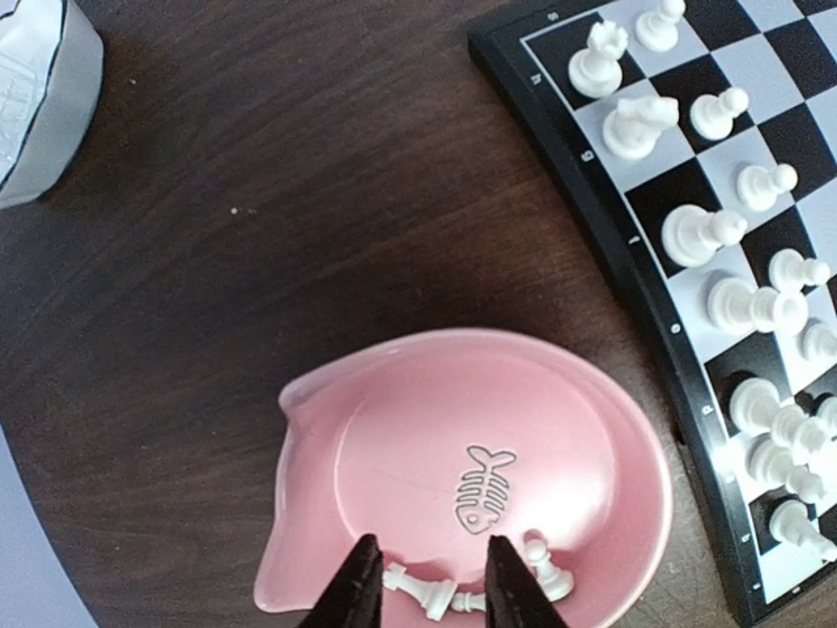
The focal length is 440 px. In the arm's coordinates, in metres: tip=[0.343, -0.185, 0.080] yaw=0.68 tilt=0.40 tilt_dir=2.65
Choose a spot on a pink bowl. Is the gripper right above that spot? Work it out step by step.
Pink bowl: at (390, 424)
Where the gripper would land: (462, 465)
Offset right in the image ≈ -0.026 m
Offset up in the image ≈ 0.015 m
Image right, in the arm's axes = (cos(yaw), sin(yaw)) = (cos(0.68), sin(0.68)) = (0.778, 0.629)
Image up, in the arm's axes = (-sin(yaw), cos(yaw)) = (-0.629, 0.778)
Move = offset right × image right + offset up × image up = -0.026 × (0.778, 0.629) + 0.015 × (-0.629, 0.778) = (-0.030, -0.005) m
Goal = tip + move = (0.343, -0.185) + (-0.030, -0.005) = (0.313, -0.190) m
Distance to move = √((-0.030)² + (-0.005)²) = 0.030 m
Lined up (within 0.02 m)? 0.030 ≥ 0.02, so no
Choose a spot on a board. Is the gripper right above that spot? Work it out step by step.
Board: at (772, 49)
Where the gripper would land: (462, 465)
Offset right in the image ≈ 0.124 m
Offset up in the image ≈ 0.161 m
Image right, in the arm's axes = (cos(yaw), sin(yaw)) = (cos(0.68), sin(0.68)) = (0.778, 0.629)
Image up, in the arm's axes = (-sin(yaw), cos(yaw)) = (-0.629, 0.778)
Move = offset right × image right + offset up × image up = 0.124 × (0.778, 0.629) + 0.161 × (-0.629, 0.778) = (-0.005, 0.203) m
Goal = tip + move = (0.343, -0.185) + (-0.005, 0.203) = (0.338, 0.018) m
Distance to move = √((-0.005)² + 0.203²) = 0.203 m
Lined up (within 0.02 m)? 0.203 ≥ 0.02, so no
